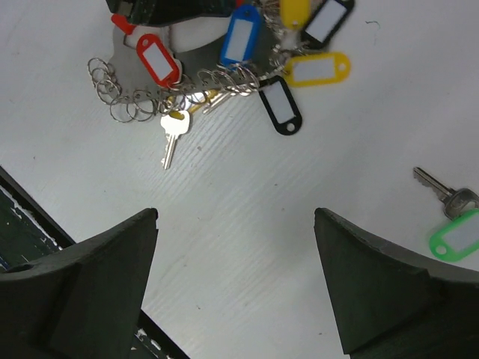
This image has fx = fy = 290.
Mirror the photo across its vertical centre line. From the yellow tag @ column 322, row 69, which way is the blue-tagged key @ column 242, row 35 now, left or right?
A) left
B) right
=> B
Camera's-eye view: which sideways move, left or right, would carry the gripper clear of the yellow tag @ column 322, row 69?
A) right
B) left
=> B
A person stands in front of the camera, facing it. Which of their hands, right or left, is nearer to the green-tagged key @ column 456, row 241?
A) right
B) left
=> B
